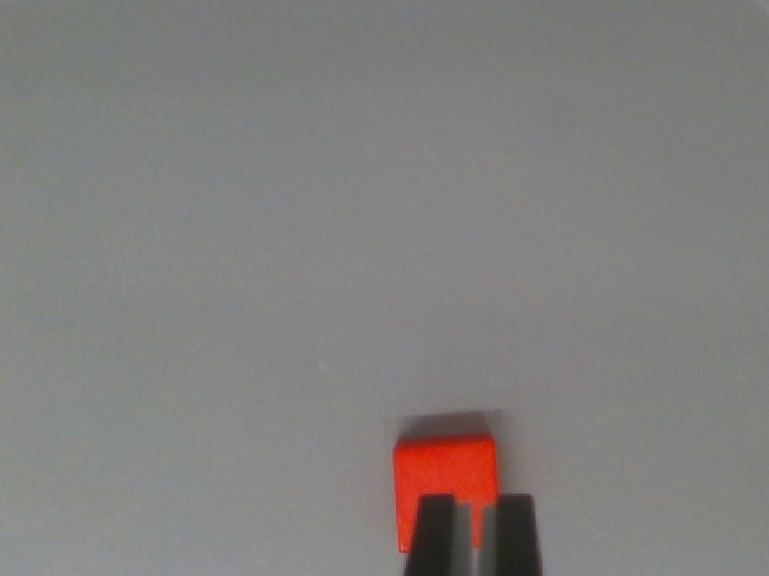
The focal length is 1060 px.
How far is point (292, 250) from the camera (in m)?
0.483
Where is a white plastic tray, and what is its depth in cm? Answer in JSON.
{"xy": [566, 94], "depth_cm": 49.3}
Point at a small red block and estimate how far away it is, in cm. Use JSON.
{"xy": [455, 467], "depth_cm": 45.7}
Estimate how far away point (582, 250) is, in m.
0.488
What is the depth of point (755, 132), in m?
0.496
